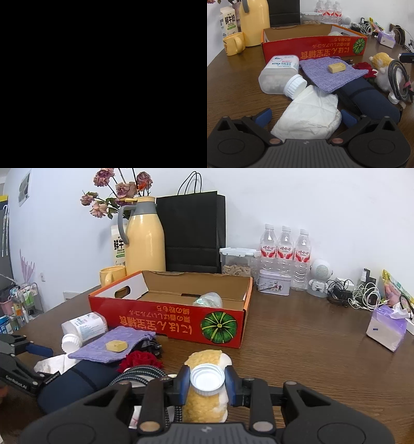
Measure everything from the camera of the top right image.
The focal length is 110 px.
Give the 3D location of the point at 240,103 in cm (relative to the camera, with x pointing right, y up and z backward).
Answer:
(-12.8, -3.6, -16.5)

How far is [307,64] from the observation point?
9.77 inches

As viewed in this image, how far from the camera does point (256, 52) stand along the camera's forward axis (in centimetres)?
34.6

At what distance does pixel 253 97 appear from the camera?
177 mm

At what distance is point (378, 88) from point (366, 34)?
0.729m

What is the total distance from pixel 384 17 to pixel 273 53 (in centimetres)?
122.5

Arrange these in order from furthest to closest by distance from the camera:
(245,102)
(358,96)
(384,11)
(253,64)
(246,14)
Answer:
(384,11), (246,14), (253,64), (245,102), (358,96)

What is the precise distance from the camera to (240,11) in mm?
298

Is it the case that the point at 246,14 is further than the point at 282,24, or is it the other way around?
the point at 282,24

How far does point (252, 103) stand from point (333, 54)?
24.3cm

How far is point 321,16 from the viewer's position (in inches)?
20.63

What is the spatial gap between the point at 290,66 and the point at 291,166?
15.4 cm

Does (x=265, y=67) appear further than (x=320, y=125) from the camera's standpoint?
Yes

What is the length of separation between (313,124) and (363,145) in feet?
0.257

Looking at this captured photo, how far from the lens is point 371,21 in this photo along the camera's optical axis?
0.731 meters

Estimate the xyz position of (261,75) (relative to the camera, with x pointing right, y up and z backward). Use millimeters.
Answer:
(-80, 13, -162)

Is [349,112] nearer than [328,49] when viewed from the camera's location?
Yes

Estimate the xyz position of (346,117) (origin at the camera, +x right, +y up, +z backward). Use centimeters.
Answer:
(4.4, -4.1, -12.1)

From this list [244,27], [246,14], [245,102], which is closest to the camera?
[245,102]

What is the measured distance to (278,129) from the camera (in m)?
0.119

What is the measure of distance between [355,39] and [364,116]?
273mm

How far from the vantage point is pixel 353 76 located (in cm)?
17.5

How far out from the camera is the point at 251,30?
1.176 feet
